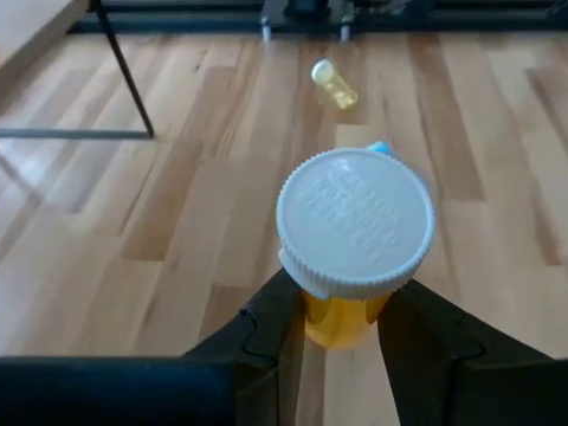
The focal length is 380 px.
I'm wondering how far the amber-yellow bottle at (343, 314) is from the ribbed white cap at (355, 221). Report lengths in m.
0.027 meters
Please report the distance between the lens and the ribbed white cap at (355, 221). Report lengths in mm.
64 millimeters
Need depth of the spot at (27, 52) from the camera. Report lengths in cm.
25.2 centimeters
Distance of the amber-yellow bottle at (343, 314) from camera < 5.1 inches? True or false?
true
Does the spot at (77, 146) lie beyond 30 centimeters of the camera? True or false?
true
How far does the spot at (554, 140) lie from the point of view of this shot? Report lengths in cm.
36.1 centimeters
